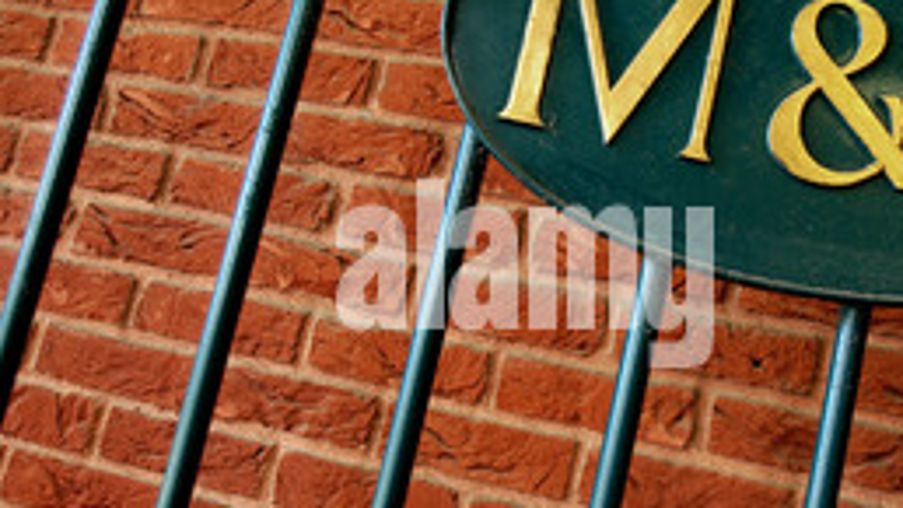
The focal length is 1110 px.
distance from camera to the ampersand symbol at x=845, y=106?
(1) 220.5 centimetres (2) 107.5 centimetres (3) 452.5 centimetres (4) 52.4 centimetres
(2)
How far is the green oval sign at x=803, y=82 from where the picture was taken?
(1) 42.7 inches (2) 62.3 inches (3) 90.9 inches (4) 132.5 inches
(1)
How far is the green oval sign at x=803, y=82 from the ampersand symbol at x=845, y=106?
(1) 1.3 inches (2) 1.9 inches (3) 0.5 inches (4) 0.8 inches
(2)
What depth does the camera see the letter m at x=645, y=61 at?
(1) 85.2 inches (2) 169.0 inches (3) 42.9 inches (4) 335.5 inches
(3)
